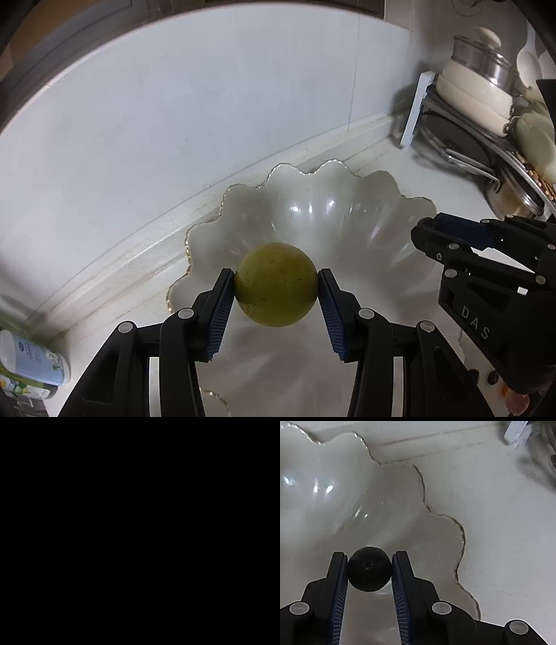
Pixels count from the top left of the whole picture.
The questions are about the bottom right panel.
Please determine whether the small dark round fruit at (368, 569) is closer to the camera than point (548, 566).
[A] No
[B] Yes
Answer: [B] Yes
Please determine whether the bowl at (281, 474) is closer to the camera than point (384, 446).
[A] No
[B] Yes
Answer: [B] Yes
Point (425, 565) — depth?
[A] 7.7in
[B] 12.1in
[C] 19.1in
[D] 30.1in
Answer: [A] 7.7in
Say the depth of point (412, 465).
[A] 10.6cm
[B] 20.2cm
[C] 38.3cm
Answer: [B] 20.2cm
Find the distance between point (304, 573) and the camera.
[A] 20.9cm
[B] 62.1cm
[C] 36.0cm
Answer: [A] 20.9cm
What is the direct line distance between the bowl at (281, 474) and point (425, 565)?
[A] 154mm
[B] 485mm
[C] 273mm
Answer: [A] 154mm
